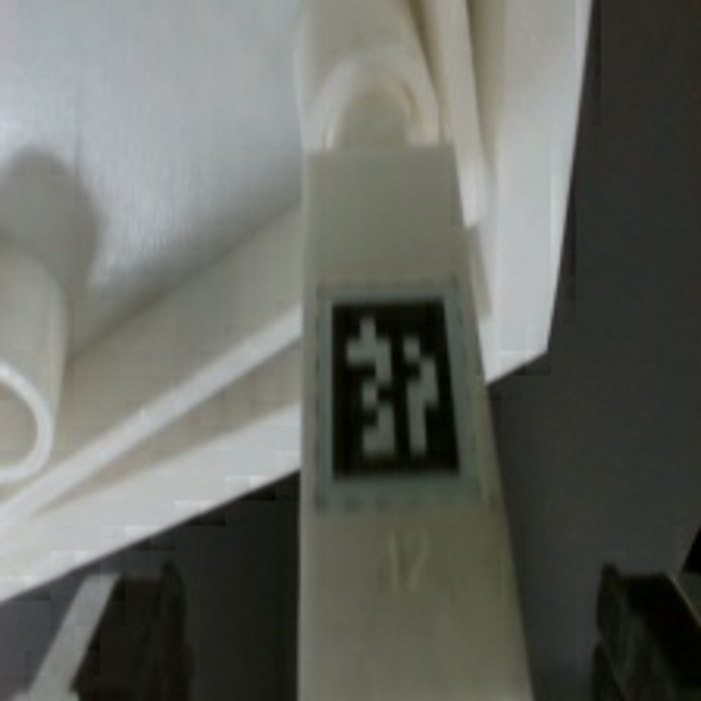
Q: need distance pixel (x=539, y=92) to the upright leg located at (x=402, y=377)
Give it in cm. Answer in a sentence.
A: Pixel (x=539, y=92) and the upright leg located at (x=402, y=377) are 7 centimetres apart.
Q: At what distance from the camera does the upright leg located at (x=402, y=377) appear? Give it in cm. Answer in a sentence.
A: Judging by eye, the upright leg located at (x=402, y=377) is 8 centimetres from the camera.
Q: is pixel (x=549, y=611) nearer to camera compared to the slab located at (x=395, y=593)
A: No
Q: How far are pixel (x=64, y=220) and the slab located at (x=395, y=593) from each other? Give it in cm. Answer in a sentence.
A: The distance of pixel (x=64, y=220) from the slab located at (x=395, y=593) is about 12 centimetres.
Q: Which has the larger depth value, pixel (x=377, y=505) or pixel (x=295, y=352)? Answer in a sentence.
A: Of pixel (x=377, y=505) and pixel (x=295, y=352), the one sitting further away is pixel (x=295, y=352).
